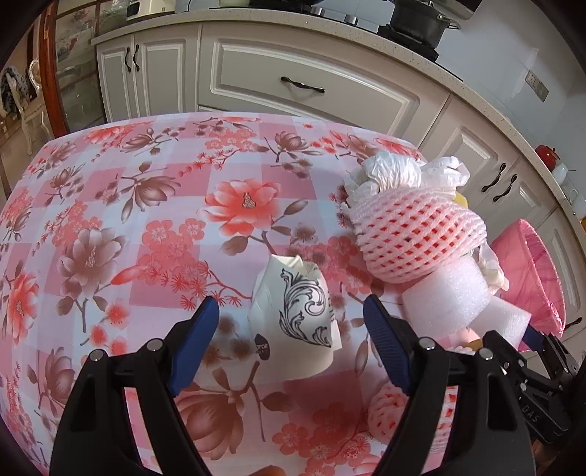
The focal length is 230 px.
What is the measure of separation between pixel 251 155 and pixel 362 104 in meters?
0.428

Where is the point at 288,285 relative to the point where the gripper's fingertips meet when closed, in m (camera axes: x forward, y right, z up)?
(-0.024, -0.001, 0.013)

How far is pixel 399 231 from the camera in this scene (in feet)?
0.469

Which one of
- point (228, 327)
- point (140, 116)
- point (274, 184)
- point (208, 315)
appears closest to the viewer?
point (208, 315)

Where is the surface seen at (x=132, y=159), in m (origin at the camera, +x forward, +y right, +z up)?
(0.220, -0.201, 0.103)

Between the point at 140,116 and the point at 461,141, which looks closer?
the point at 461,141

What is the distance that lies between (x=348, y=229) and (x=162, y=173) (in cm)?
21.2

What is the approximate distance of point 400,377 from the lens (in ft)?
0.222

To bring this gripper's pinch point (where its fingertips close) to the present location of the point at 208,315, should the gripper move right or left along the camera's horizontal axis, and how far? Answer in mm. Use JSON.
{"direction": "left", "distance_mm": 42}

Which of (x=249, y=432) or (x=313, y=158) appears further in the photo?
(x=313, y=158)

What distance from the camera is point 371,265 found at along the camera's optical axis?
16.6 centimetres

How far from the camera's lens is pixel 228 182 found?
22.5 cm

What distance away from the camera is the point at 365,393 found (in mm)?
136

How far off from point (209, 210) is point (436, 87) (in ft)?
1.924

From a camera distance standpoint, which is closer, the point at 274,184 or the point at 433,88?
the point at 274,184

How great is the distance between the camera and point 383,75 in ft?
1.368

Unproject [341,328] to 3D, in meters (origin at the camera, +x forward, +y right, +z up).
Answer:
(0.163, 0.038, -0.068)

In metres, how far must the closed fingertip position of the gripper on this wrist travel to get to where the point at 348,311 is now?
0.067

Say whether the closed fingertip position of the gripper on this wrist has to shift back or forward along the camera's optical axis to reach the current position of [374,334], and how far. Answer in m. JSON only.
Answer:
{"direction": "back", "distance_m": 0.028}

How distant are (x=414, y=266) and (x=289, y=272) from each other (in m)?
0.095

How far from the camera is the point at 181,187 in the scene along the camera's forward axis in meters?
0.208

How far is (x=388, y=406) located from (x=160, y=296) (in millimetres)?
178

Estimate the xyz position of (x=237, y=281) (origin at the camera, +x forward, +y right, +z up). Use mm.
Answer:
(168, -42, -31)

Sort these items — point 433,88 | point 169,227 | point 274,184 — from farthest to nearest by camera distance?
point 433,88 > point 274,184 > point 169,227

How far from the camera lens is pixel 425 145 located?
0.514 m

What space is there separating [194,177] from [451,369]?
0.259 meters

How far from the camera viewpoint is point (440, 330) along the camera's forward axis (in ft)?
0.436
